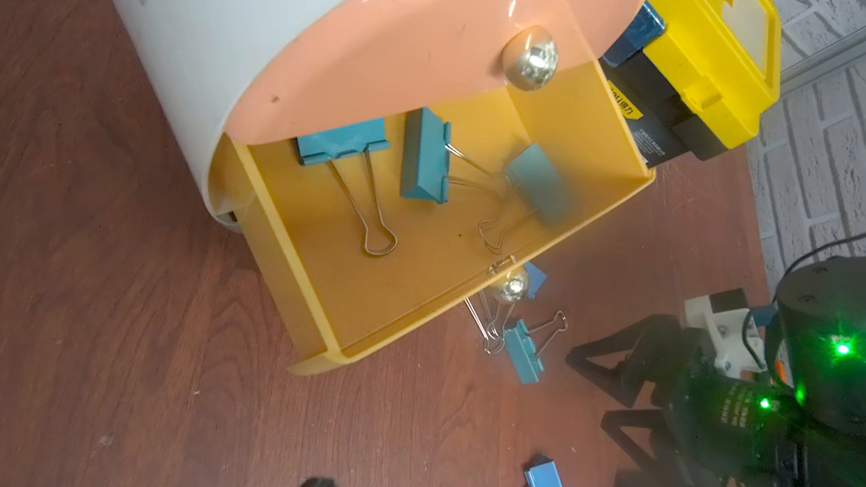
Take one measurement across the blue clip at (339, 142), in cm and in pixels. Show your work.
Real span ~ 4.8 cm
Opposite edges: (297, 152), (386, 133)
Span in the image = sqrt((386 - 297)**2 + (152 - 133)**2) = 91 px
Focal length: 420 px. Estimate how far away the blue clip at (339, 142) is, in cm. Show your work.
Depth = focal length * real span / span in the image = 420 * 4.8 / 91 = 22.2 cm
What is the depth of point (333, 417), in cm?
29.8
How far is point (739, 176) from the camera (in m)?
0.73
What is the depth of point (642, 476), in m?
0.45
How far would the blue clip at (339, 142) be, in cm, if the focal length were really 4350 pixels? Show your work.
Depth = focal length * real span / span in the image = 4350 * 4.8 / 91 = 229.5 cm
